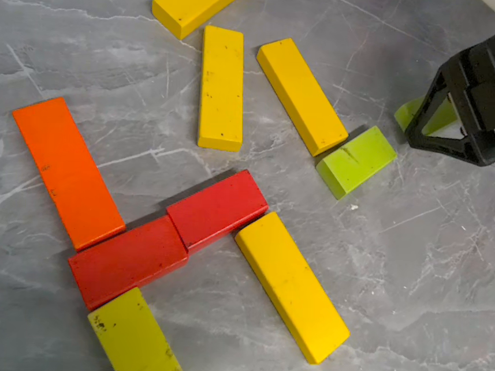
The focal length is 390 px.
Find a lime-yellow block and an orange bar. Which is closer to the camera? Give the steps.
Lime-yellow block: at (139, 353), depth ~ 20.8 cm
Orange bar: at (55, 142), depth ~ 23.1 cm
Depths: 20.8 < 23.1
Answer: lime-yellow block
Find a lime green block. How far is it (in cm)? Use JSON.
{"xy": [363, 156], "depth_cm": 29.7}
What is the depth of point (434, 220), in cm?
31.5
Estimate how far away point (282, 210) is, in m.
0.28
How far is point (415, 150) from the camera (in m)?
0.33
